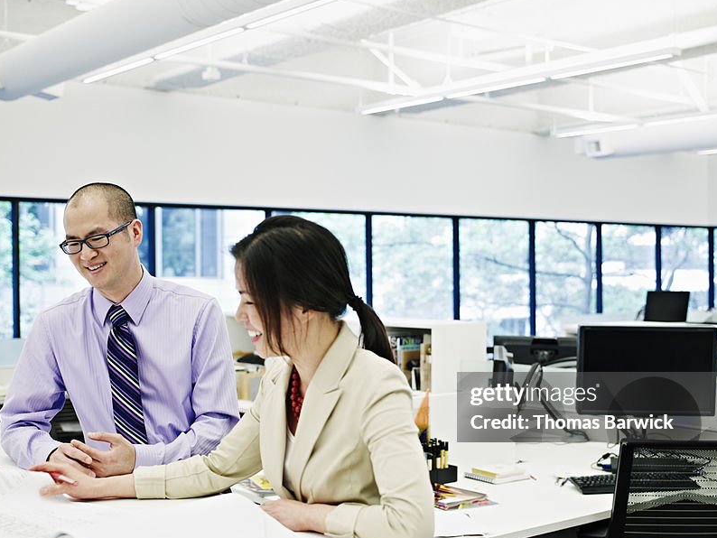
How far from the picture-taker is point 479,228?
10.0m

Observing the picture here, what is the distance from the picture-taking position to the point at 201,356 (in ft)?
7.13

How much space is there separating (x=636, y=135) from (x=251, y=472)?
25.5 ft

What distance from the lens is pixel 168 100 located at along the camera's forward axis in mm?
7807

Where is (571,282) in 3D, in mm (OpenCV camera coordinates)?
(2568, 159, 10914)

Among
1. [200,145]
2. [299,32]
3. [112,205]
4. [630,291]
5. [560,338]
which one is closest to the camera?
[112,205]

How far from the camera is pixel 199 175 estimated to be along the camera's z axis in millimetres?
7930

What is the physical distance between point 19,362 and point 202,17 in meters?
2.37

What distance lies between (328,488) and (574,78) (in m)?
5.80

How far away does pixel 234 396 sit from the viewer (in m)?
2.18

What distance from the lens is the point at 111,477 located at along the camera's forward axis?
1.66 metres

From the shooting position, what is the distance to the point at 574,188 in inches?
417

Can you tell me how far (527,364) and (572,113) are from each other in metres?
3.93

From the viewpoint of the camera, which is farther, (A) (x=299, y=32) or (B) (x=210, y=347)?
(A) (x=299, y=32)

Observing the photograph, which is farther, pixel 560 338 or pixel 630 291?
pixel 630 291

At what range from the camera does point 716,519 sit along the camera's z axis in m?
2.73

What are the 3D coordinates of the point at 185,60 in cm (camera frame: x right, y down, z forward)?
(-120, -144, 632)

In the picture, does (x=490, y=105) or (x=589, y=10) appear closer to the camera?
(x=589, y=10)

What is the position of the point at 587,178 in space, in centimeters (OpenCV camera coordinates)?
(271, -107, 1072)

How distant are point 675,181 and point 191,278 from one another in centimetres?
675

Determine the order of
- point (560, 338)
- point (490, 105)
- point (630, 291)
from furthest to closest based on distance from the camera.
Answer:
point (630, 291) → point (490, 105) → point (560, 338)

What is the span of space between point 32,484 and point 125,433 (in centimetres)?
44

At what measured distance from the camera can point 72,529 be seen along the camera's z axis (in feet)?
4.05
